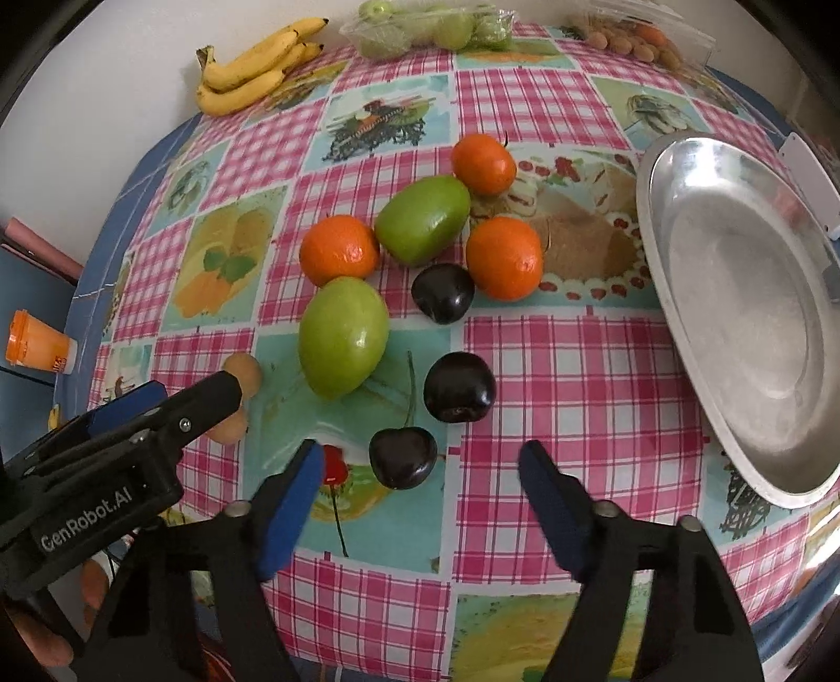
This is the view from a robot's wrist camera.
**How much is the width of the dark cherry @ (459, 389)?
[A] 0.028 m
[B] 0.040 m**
A

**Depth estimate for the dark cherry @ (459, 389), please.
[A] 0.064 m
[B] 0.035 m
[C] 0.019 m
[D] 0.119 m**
D

